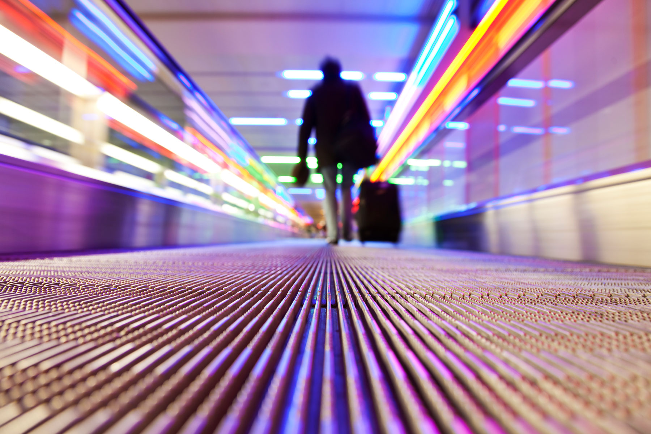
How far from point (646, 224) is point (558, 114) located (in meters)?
2.39

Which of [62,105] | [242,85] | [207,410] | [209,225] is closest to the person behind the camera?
[207,410]

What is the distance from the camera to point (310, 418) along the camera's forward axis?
0.88 ft

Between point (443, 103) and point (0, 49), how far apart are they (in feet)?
13.9

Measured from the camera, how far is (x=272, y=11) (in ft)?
20.1

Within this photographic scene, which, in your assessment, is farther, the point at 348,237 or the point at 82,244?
the point at 348,237

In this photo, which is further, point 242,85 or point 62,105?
point 242,85

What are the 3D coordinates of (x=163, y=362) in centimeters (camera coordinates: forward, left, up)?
(35, 18, -17)

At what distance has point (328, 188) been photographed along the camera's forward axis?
4.12m

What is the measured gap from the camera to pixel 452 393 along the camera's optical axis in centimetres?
29

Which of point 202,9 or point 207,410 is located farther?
point 202,9

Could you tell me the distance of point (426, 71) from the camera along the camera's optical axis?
16.6 feet

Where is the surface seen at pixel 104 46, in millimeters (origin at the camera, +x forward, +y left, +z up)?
(2725, 1935, 1489)

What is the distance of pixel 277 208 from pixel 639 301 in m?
12.1

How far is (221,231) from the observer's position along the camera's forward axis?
512cm

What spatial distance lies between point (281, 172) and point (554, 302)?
17.3 metres

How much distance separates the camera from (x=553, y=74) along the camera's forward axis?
344cm

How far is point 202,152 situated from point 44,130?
2.88 m

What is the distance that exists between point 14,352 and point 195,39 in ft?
26.4

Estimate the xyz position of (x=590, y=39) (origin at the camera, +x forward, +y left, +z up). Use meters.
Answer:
(2.82, -2.40, 1.61)

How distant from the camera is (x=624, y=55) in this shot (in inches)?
98.2

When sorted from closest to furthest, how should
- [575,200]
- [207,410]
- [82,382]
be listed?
[207,410] → [82,382] → [575,200]

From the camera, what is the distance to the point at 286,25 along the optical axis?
6387 millimetres
